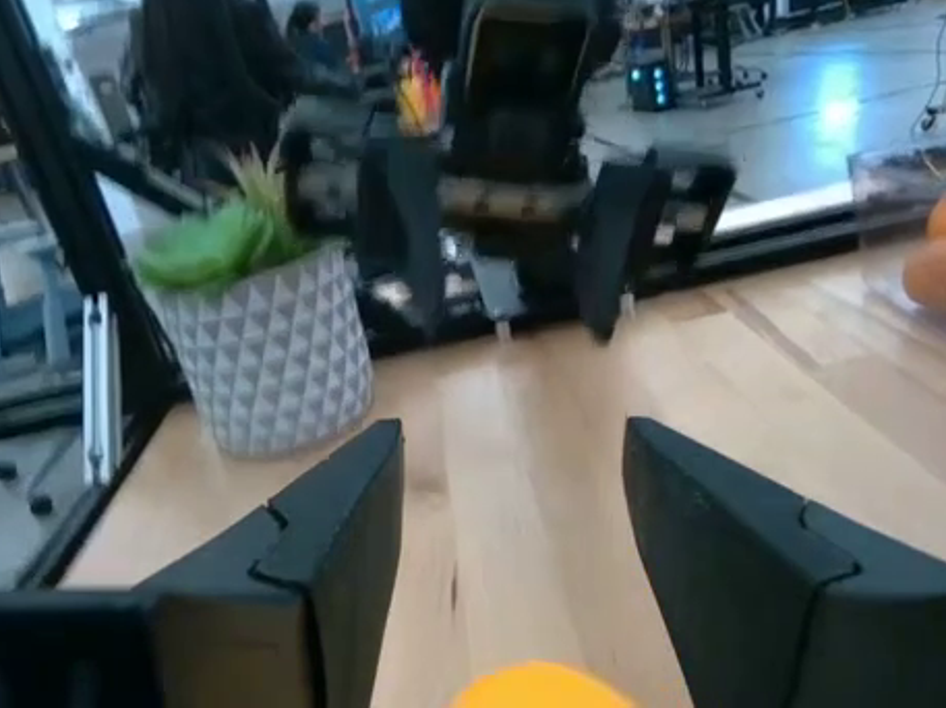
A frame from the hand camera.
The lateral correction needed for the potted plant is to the left.
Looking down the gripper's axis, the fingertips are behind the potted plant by 31 cm.
